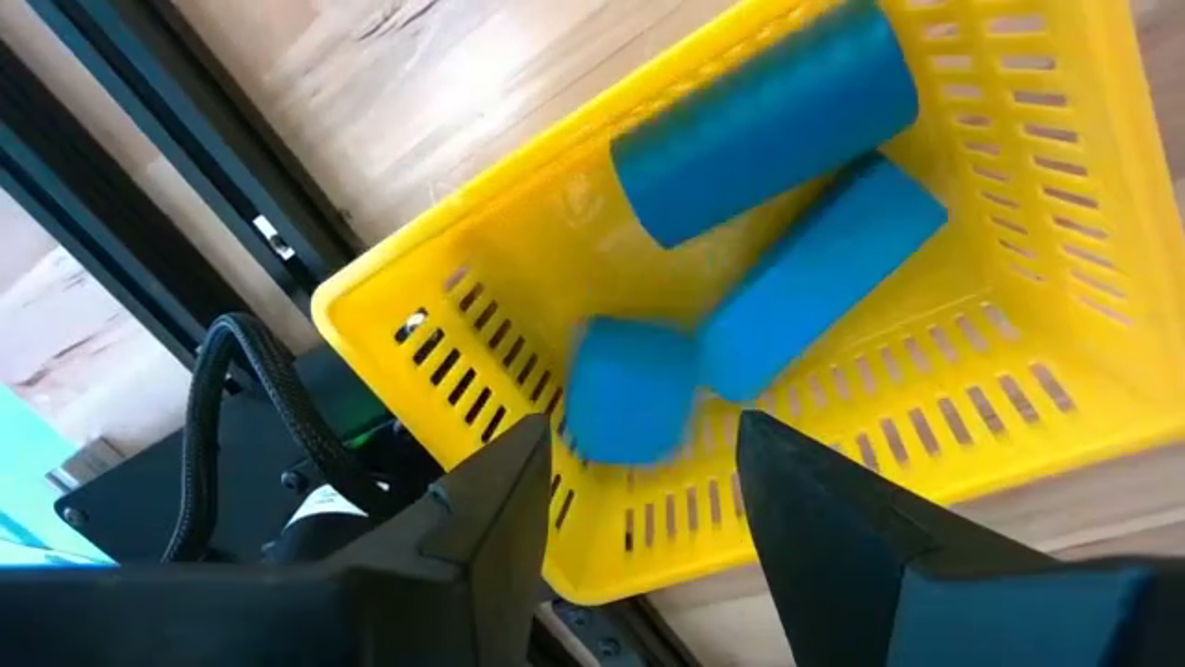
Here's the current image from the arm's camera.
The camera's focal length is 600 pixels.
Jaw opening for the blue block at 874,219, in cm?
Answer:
2.4cm.
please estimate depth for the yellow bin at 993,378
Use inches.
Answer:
5.8in.
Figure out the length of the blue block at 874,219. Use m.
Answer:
0.073m.
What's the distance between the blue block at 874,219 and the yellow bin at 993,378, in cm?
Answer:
5.0cm.
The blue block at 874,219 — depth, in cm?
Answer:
14.2cm.
